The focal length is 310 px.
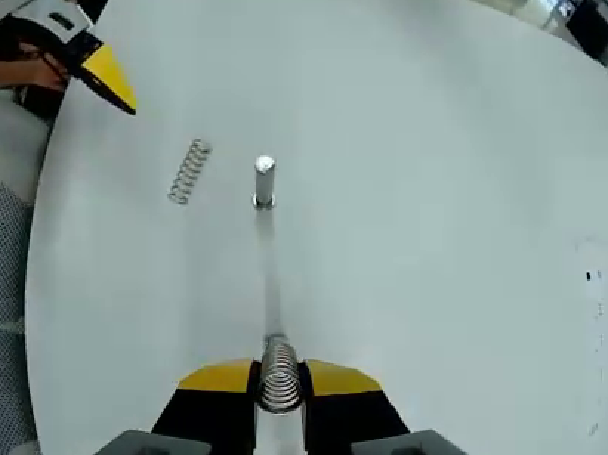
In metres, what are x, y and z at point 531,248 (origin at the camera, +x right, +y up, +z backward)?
(0.241, -0.020, -0.265)

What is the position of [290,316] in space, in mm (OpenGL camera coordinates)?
(-8, -61, -210)

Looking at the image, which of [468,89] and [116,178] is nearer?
[116,178]

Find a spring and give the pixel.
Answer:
[281, 393]

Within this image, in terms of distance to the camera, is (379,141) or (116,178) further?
(379,141)

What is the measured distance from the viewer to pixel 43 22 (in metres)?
0.111

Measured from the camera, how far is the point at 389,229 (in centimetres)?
24.5

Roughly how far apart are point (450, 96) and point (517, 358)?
0.943 feet

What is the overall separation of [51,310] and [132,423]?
4.32 inches

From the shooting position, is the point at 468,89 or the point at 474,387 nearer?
the point at 474,387

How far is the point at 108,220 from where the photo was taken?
214 millimetres

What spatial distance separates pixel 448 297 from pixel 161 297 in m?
0.221

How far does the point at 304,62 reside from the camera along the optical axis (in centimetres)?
29.9

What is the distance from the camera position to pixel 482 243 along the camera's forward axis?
0.256m

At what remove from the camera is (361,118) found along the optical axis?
28.2 centimetres

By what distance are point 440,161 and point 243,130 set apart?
186 mm

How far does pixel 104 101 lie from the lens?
25.3 cm

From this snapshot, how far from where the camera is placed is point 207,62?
0.930 ft
